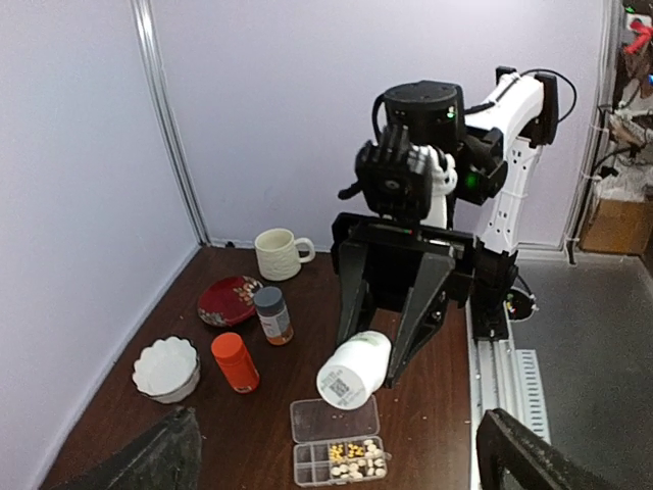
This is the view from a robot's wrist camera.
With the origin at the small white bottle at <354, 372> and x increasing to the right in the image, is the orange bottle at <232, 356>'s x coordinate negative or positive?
negative
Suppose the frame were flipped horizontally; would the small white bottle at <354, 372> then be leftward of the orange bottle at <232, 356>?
yes
